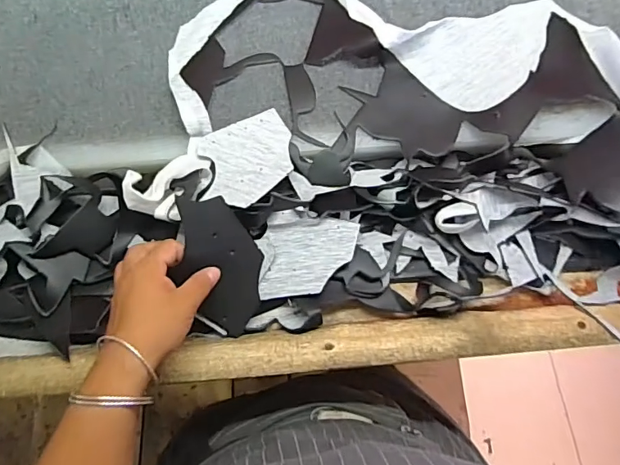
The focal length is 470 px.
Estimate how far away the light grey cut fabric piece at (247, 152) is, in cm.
50.7
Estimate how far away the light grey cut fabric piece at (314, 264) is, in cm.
47.7
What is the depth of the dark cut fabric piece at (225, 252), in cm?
46.1
